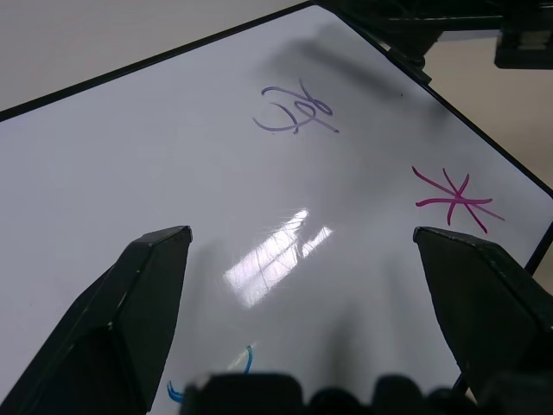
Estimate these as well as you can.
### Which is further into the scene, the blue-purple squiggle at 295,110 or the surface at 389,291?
the blue-purple squiggle at 295,110

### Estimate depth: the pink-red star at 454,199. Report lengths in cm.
17.7 cm

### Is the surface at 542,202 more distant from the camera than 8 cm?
yes

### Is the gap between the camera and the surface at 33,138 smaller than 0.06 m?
no

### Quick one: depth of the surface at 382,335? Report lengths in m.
0.133 m

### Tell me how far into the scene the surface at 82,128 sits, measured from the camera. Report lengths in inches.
5.6 in

